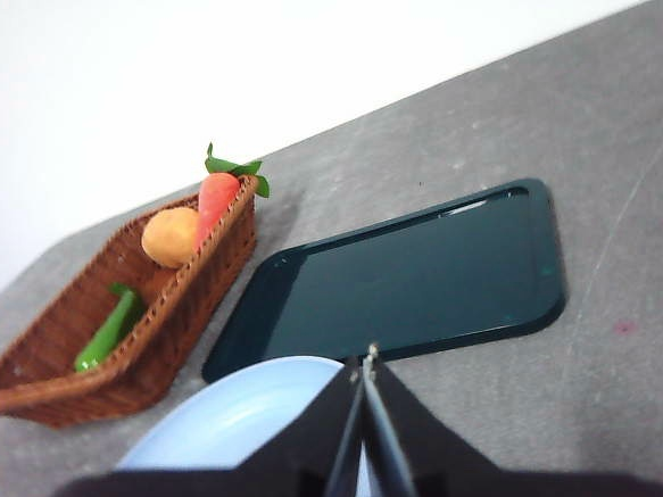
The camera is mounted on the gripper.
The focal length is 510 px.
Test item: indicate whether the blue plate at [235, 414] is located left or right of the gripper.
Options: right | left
left
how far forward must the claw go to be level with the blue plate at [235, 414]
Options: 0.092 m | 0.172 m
0.172 m
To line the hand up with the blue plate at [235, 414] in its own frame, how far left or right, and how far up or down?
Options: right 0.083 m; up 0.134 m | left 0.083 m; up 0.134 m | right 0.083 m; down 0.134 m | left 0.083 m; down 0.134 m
left 0.083 m; down 0.134 m
